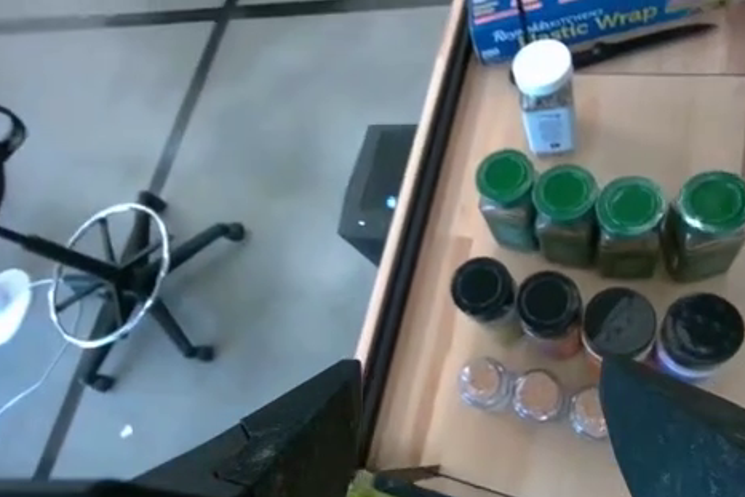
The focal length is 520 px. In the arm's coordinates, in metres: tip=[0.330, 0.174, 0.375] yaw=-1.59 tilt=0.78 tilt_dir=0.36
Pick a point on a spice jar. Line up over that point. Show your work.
Spice jar: at (566, 186)
Spot straight below the gripper: (590, 455)
Error right in the picture ≈ 0.010 m (measured parallel to the ground, though from here the point appears left of the landing spot)
Error up in the picture ≈ 0.176 m
Picture right, in the arm's axes = (cos(yaw), sin(yaw)) = (cos(-1.59), sin(-1.59)) = (-0.019, -1.000)
Picture up, in the arm's axes = (-sin(yaw), cos(yaw)) = (1.000, -0.019)
Move = error right × picture right + error up × picture up = 0.010 × (-0.019, -1.000) + 0.176 × (1.000, -0.019) = (0.176, -0.013) m
Target = tip + move = (0.330, 0.174) + (0.176, -0.013) = (0.506, 0.161) m
Distance to move = √(0.176² + (-0.013)²) = 0.176 m
Lined up to begin with (within 0.02 m)? 0.176 ≥ 0.02, so no
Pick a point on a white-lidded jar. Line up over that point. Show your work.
White-lidded jar: at (542, 61)
Spot straight below the gripper: (590, 455)
Error right in the picture ≈ 0.002 m
Error up in the picture ≈ 0.288 m
Picture right, in the arm's axes = (cos(yaw), sin(yaw)) = (cos(-1.59), sin(-1.59)) = (-0.019, -1.000)
Picture up, in the arm's axes = (-sin(yaw), cos(yaw)) = (1.000, -0.019)
Move = error right × picture right + error up × picture up = 0.002 × (-0.019, -1.000) + 0.288 × (1.000, -0.019) = (0.288, -0.007) m
Target = tip + move = (0.330, 0.174) + (0.288, -0.007) = (0.618, 0.167) m
Distance to move = √(0.288² + (-0.007)²) = 0.288 m
Lined up to begin with (within 0.02 m)? 0.288 ≥ 0.02, so no
